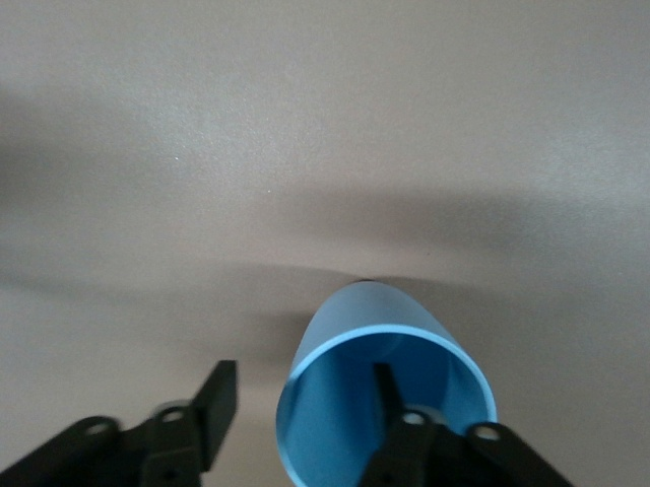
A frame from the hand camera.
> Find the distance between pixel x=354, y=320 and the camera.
About 151 mm.
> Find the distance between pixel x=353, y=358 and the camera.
About 247 mm.
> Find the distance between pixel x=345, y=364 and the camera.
About 240 mm.
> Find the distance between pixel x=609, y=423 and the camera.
About 253 mm.
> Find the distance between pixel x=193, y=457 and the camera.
About 94 mm.
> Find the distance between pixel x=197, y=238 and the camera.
About 237 mm.
